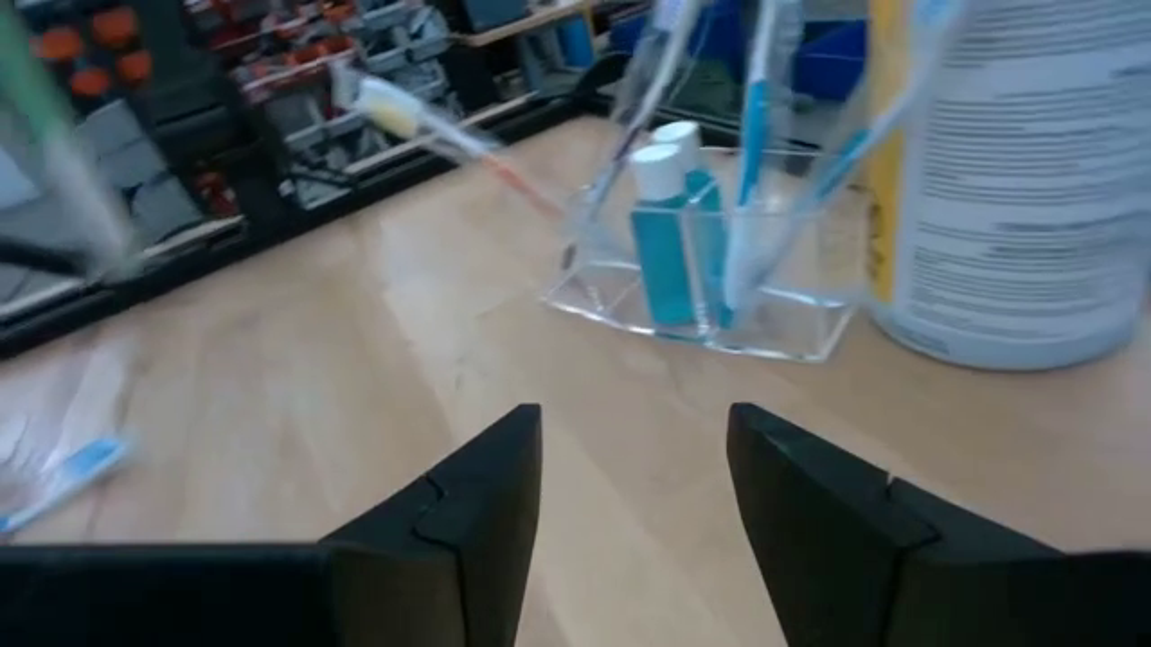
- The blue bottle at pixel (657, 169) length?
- 94 millimetres
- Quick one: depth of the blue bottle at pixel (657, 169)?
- 266 millimetres
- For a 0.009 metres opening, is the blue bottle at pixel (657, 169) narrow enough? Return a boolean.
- false
